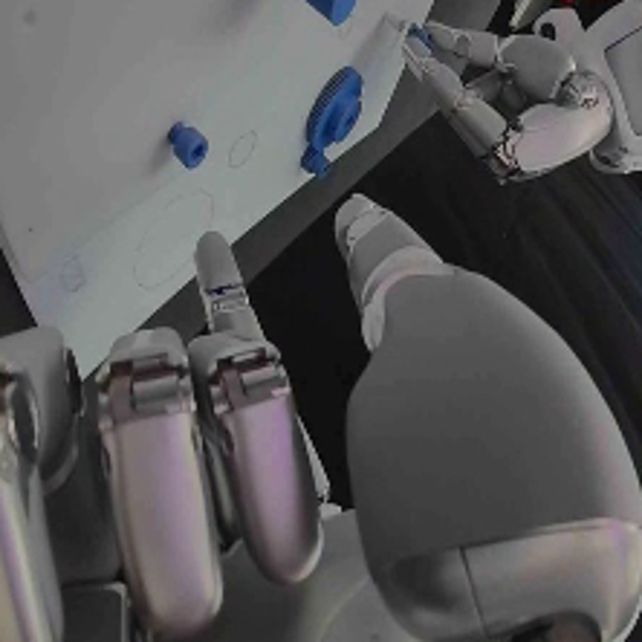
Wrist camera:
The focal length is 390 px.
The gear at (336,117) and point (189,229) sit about 13.1 centimetres from each other.
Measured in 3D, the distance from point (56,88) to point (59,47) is 1.0 centimetres.
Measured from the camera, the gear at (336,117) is 27.7 centimetres away.
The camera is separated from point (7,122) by 8.2 centimetres.
